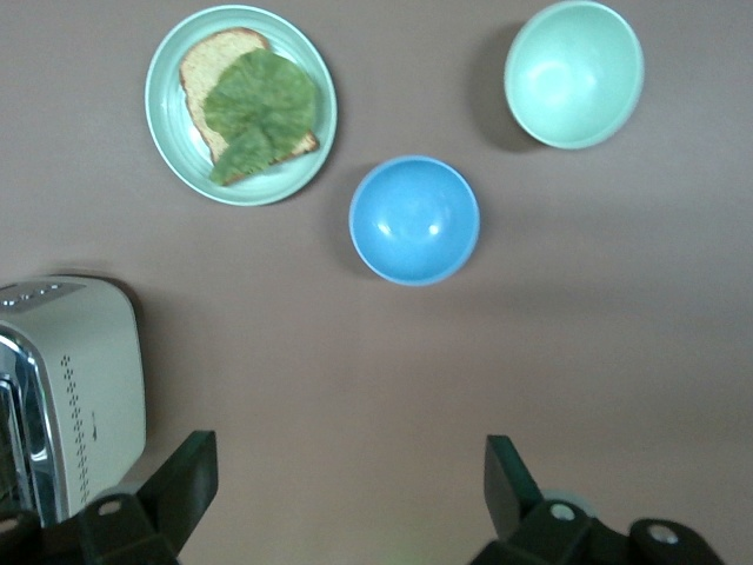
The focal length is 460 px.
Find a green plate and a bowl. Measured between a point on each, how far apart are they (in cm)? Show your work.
Green plate: at (181, 146), depth: about 49.6 cm
Bowl: at (414, 223), depth: about 52.1 cm
Difference in the image plane: about 26.9 cm
Depth difference = 52.1 - 49.6 = 2.5 cm
Distance = sqrt(difference in the image plane^2 + depth difference^2) = sqrt(26.9^2 + 2.5^2) = 27.0 cm
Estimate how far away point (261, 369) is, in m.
0.575
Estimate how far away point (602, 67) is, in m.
0.474
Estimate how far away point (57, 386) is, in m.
0.403
